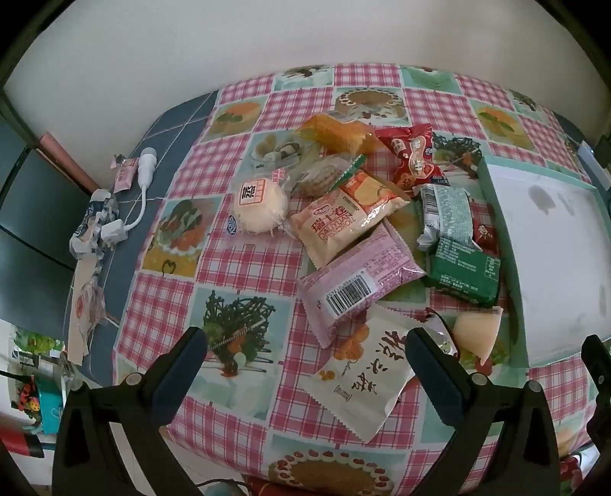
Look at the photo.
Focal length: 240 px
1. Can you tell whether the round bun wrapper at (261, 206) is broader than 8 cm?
No.
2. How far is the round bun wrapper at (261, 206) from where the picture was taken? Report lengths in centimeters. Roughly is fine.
21 cm or so.
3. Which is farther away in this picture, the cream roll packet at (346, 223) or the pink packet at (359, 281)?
The cream roll packet is further away.
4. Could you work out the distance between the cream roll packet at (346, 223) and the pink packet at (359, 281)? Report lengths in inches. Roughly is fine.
Straight line: 2 in.
